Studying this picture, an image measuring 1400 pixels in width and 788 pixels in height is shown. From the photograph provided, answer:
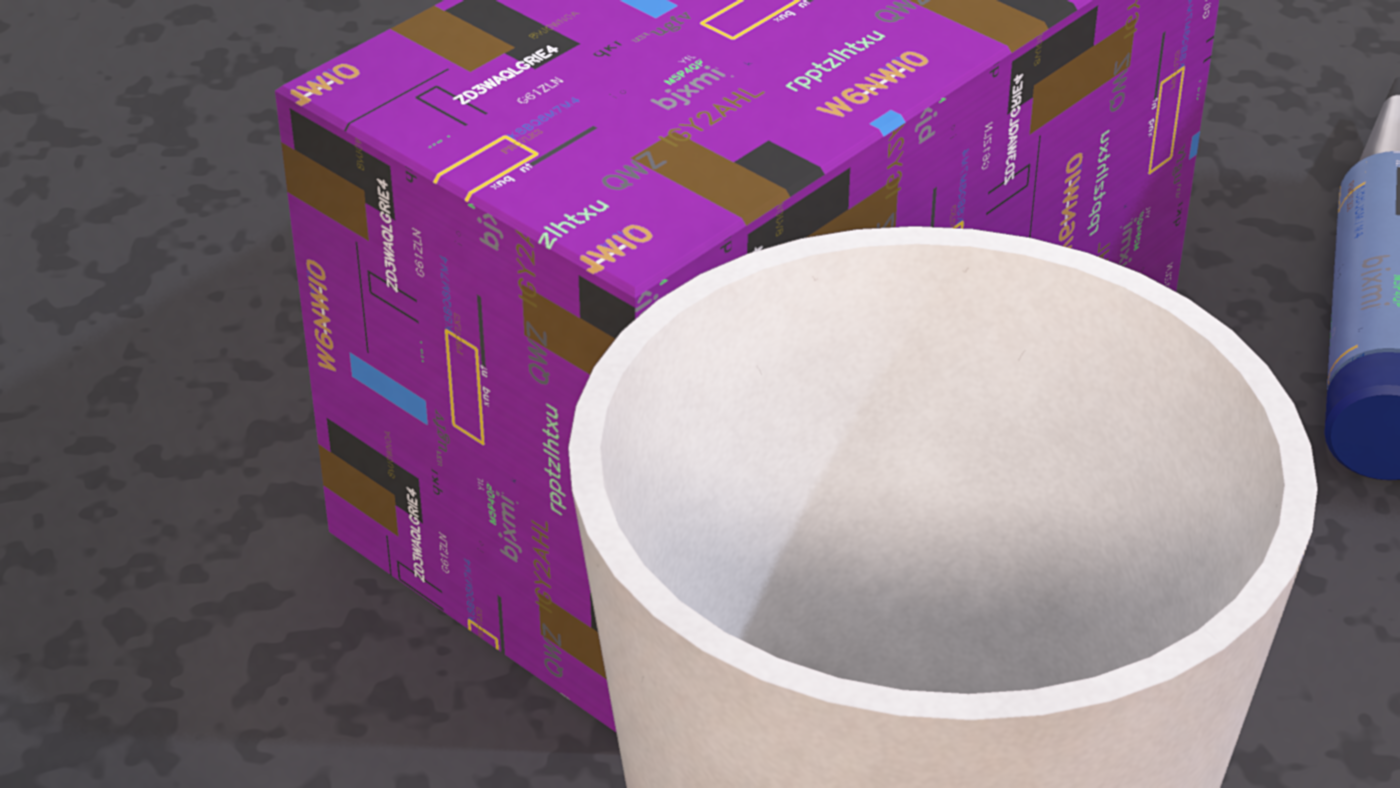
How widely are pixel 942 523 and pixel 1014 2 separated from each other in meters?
0.093

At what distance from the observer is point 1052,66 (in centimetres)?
36.1

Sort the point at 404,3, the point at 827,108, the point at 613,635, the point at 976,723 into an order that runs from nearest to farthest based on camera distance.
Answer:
the point at 976,723, the point at 613,635, the point at 827,108, the point at 404,3

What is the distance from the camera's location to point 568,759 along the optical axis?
14.19 inches

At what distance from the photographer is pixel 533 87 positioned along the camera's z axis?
0.343m

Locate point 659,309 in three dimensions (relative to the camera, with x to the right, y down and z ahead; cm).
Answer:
(-0.4, -0.9, 27.0)

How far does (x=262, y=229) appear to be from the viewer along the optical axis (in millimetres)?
455

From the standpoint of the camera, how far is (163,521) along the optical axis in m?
0.397

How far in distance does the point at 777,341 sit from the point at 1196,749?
66mm

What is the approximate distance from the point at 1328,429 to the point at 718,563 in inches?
5.70

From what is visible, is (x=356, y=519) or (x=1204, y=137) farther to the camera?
(x=1204, y=137)

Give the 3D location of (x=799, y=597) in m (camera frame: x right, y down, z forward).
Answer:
(0.011, 0.023, 0.302)

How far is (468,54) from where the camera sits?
0.349 m

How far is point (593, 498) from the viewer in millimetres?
248

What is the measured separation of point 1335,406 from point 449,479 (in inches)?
5.37

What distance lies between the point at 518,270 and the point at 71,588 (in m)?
0.103

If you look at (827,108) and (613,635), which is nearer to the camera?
(613,635)

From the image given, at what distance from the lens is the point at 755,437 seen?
28.6 cm

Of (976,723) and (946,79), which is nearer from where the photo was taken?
(976,723)

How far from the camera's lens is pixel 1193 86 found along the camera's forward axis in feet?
1.302

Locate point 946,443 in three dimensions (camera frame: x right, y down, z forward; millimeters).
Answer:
(28, 6, 293)

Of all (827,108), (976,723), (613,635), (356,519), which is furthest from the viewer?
(356,519)

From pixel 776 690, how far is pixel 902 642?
0.081 m
